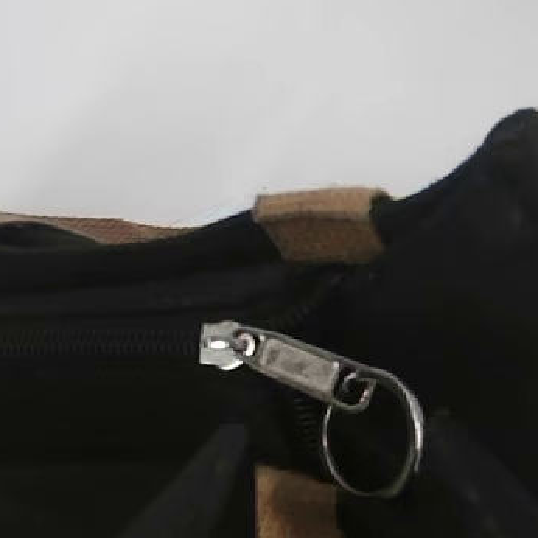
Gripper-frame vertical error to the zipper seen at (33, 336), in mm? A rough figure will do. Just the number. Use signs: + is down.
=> -13
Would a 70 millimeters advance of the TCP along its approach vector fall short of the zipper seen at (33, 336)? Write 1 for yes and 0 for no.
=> 0
